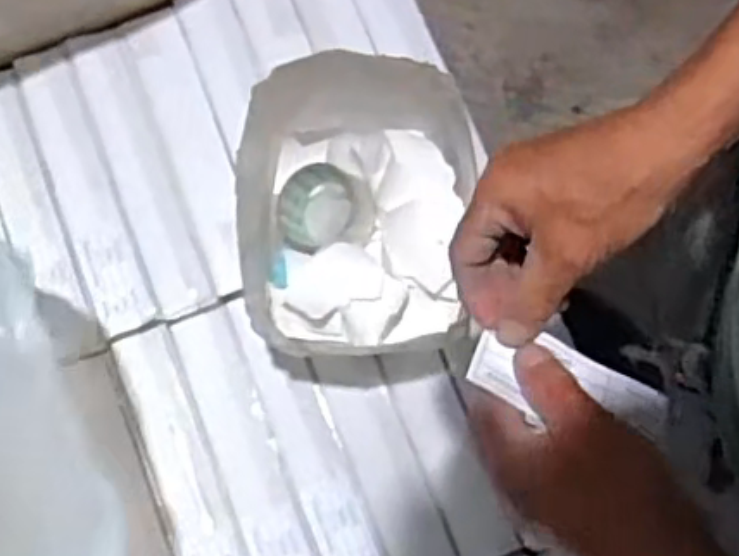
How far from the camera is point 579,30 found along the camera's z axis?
5.024ft

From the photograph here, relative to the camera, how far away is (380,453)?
0.922 metres

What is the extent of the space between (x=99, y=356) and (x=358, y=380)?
10.03 inches

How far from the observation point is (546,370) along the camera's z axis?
450 mm

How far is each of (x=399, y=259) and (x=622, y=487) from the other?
503mm

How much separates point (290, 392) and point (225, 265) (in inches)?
5.72

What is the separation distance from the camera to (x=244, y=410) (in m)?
0.940

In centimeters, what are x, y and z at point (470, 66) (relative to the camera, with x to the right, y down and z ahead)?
(15.8, -33.4, 151.1)

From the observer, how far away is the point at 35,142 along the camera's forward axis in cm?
98.1

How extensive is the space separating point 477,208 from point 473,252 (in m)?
0.024

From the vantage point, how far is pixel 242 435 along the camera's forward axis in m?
0.934

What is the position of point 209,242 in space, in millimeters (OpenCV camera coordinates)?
(-161, -37, 979)

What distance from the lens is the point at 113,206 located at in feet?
3.166

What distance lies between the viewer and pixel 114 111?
3.205 feet

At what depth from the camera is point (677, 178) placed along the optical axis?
1.369 feet

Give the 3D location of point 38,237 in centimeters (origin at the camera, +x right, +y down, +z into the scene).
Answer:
(-33.2, -4.2, 97.1)

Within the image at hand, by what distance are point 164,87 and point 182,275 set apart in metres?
0.201

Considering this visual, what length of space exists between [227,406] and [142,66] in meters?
0.357
